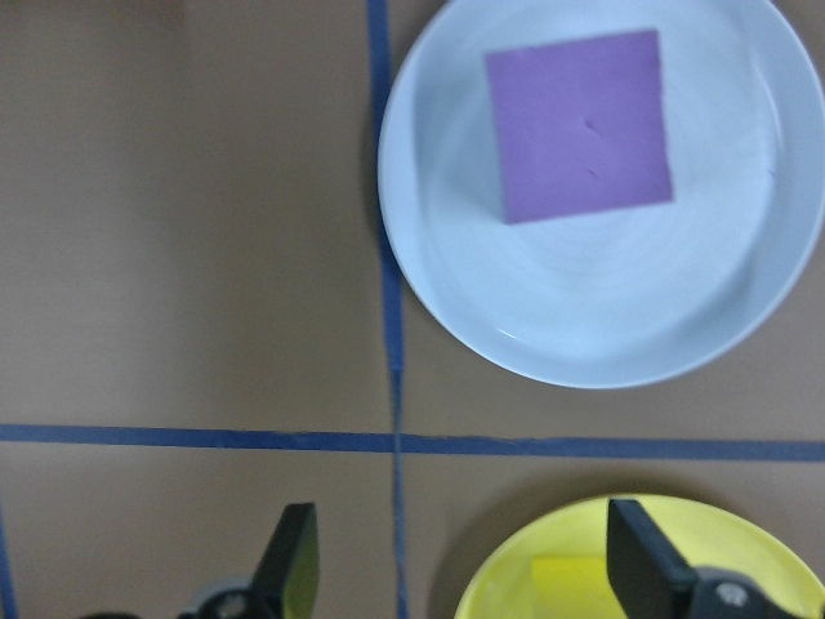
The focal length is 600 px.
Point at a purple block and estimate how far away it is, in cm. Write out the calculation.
Pixel: (576, 103)
Opposite edges: (571, 41), (592, 212)
Apparent span = sqrt((592 - 571)^2 + (212 - 41)^2) = 172 px
True span: about 7.6 cm
Distance = focal length * true span / apparent span = 600 * 7.6 / 172 = 26.5 cm
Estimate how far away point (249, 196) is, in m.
0.30
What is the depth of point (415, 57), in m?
0.27
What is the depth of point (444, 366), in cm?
30.1
